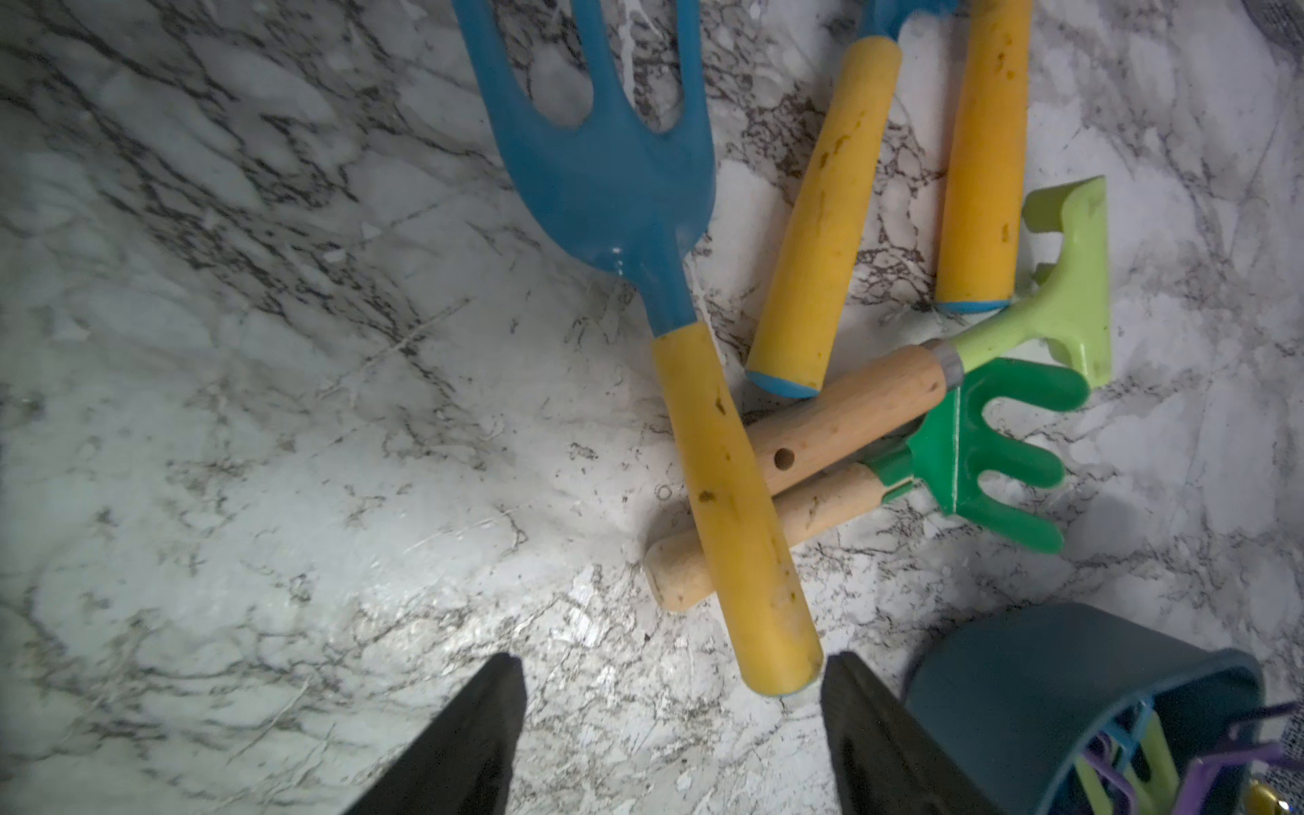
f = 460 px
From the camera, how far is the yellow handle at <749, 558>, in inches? 4.8 inches
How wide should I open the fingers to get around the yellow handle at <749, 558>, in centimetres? 2.1 centimetres
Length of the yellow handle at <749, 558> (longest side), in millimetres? 97 millimetres
